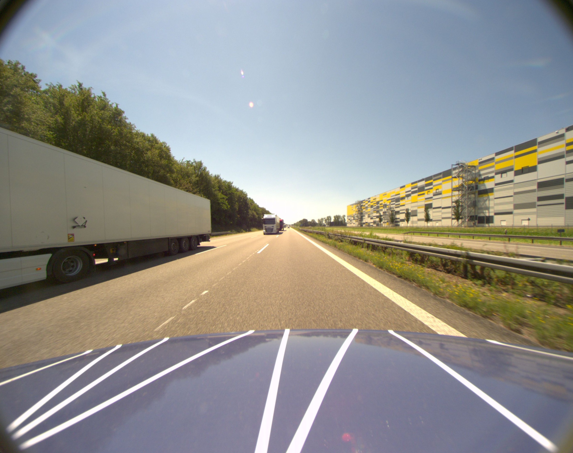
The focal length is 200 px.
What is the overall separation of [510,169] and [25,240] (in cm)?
10894

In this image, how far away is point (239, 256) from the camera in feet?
37.3

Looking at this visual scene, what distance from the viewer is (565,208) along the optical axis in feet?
184

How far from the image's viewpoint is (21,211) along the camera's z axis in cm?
500

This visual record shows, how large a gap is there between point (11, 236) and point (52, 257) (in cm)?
118

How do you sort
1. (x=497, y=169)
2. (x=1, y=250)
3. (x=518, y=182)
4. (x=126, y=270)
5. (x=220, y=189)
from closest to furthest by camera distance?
(x=1, y=250) < (x=126, y=270) < (x=220, y=189) < (x=518, y=182) < (x=497, y=169)

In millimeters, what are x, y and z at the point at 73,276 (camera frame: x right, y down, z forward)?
(-6846, 1538, 6447)

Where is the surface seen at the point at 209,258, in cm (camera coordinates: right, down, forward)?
(-425, 162, 1102)

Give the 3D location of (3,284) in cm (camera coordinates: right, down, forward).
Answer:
(-658, 128, 466)

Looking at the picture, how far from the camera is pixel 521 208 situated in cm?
6705

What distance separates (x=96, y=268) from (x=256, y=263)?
18.6ft

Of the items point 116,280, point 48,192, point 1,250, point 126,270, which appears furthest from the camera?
point 126,270

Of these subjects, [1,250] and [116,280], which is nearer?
[1,250]

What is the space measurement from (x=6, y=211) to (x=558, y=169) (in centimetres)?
10112

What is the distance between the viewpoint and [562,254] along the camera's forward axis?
11.8 meters

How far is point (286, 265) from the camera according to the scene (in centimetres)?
851

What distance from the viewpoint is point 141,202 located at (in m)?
9.08

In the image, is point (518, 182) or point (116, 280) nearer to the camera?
point (116, 280)

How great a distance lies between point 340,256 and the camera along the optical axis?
10.4 m

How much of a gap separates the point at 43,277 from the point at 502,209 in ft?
356

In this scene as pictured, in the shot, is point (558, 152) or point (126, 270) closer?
point (126, 270)

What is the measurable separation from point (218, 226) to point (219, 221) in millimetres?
1949

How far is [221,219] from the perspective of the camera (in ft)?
164
